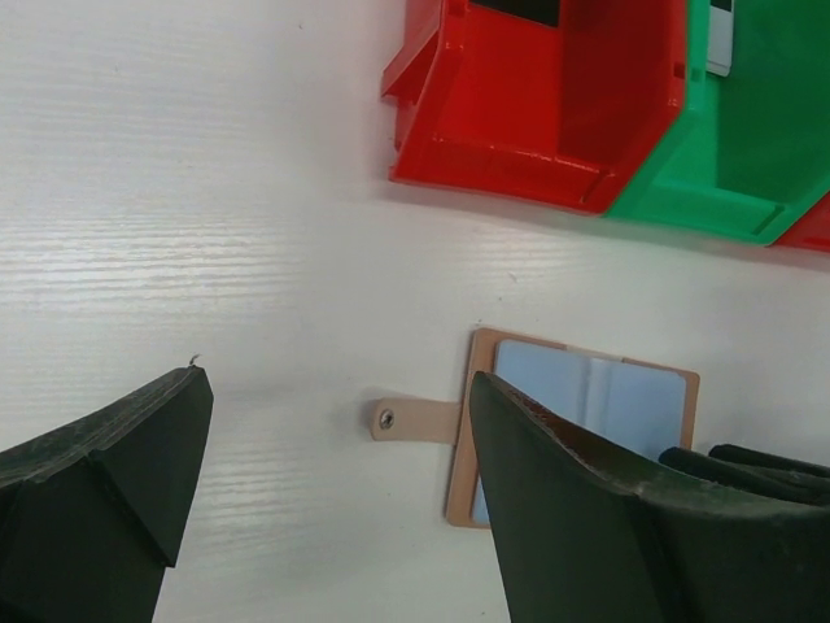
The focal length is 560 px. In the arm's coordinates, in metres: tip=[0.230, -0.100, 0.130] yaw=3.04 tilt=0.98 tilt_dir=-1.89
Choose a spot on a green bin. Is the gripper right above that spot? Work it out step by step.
Green bin: at (761, 146)
Where the gripper would land: (270, 366)
Gap right in the image ~ 0.281 m
Gap up in the image ~ 0.128 m
Image right, in the arm's axes = (cos(yaw), sin(yaw)) = (cos(3.04), sin(3.04)) = (-0.995, 0.101)
Image up, in the arm's axes = (-sin(yaw), cos(yaw)) = (-0.101, -0.995)
Move = gap right * image right + gap up * image up = 0.281 * (-0.995, 0.101) + 0.128 * (-0.101, -0.995) = (-0.293, -0.099) m
New position = tip + move = (0.230, -0.100) + (-0.293, -0.099) = (-0.063, -0.199) m
Length of the move = sqrt((-0.293)**2 + (-0.099)**2) = 0.309 m
Lined up (within 0.02 m)? 0.309 >= 0.02, so no
